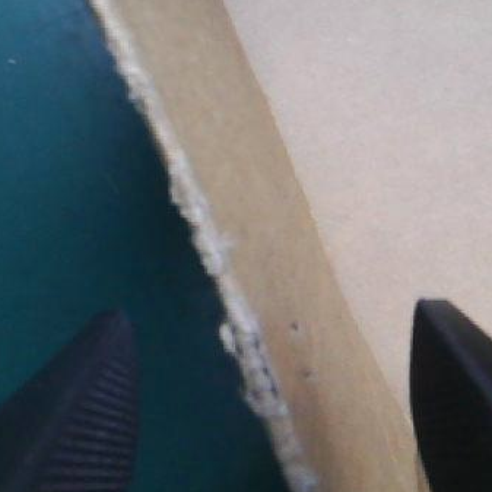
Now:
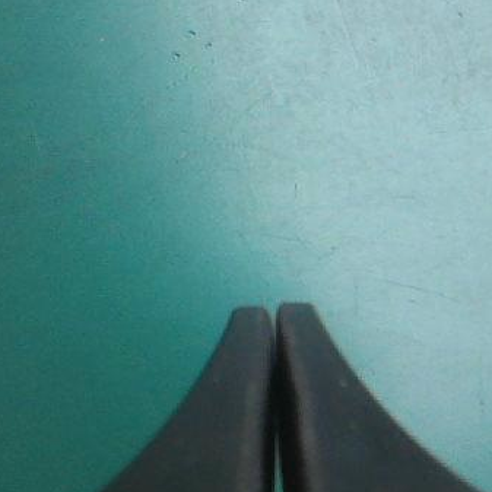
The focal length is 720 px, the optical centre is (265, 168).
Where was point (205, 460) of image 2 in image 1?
on the gripper
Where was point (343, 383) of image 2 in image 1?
on the gripper
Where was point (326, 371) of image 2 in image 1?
on the gripper
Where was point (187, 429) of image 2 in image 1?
on the gripper
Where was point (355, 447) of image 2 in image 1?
on the gripper
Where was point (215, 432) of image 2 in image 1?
on the gripper
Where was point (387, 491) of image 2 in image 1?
on the gripper
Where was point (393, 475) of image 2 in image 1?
on the gripper
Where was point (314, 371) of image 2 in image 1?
on the gripper
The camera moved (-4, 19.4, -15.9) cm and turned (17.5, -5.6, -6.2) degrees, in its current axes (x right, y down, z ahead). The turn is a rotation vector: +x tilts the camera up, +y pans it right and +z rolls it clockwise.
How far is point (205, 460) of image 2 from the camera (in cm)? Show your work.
Same point in image 1: it moves with the camera, so can't triangulate
Estimated depth ~ 7.4 cm
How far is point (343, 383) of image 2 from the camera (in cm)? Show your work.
Same point in image 1: it moves with the camera, so can't triangulate
Estimated depth ~ 9.0 cm
